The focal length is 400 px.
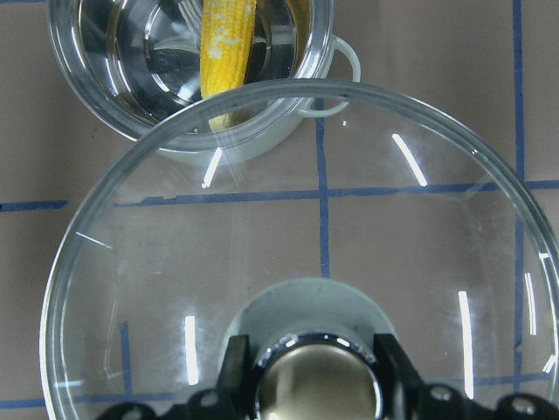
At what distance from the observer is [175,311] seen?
44.2 centimetres

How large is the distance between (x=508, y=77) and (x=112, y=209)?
0.476 metres

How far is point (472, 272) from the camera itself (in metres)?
0.488

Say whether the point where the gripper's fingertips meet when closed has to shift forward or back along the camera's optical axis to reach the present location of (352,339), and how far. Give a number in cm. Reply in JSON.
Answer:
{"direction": "back", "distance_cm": 2.8}

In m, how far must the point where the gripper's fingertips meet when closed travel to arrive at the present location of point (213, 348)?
0.312

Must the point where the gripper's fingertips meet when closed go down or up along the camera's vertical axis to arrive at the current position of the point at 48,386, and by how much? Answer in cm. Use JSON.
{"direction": "down", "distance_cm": 1.9}

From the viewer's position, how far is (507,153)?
48.1 cm

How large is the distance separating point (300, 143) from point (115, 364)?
1.062ft

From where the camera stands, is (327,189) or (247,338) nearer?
(247,338)

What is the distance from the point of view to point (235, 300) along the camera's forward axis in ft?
1.455

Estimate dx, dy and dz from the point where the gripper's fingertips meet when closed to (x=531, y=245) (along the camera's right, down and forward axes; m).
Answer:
(0.106, -0.042, 0.032)

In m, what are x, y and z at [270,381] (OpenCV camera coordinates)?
(-0.004, 0.054, 0.125)

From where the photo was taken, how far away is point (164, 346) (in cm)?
44.5

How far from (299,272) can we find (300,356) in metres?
0.360

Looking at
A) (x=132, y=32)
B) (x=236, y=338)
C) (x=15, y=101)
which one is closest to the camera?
(x=236, y=338)

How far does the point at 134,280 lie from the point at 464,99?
0.429 meters

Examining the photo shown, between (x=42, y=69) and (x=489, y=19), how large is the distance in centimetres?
52.4

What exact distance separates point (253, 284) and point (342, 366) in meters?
0.341

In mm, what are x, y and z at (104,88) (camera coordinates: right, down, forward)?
(-157, -103, 351)

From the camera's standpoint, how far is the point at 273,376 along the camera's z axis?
125 millimetres

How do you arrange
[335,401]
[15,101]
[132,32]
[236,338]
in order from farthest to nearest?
[15,101] > [132,32] > [236,338] > [335,401]

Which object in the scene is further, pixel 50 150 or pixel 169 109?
pixel 50 150

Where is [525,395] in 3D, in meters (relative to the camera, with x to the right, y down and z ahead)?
(0.062, 0.049, 0.103)

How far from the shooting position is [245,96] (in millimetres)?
185

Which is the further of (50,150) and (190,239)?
(50,150)

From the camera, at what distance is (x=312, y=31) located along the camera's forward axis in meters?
0.345

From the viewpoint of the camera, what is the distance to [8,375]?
484mm
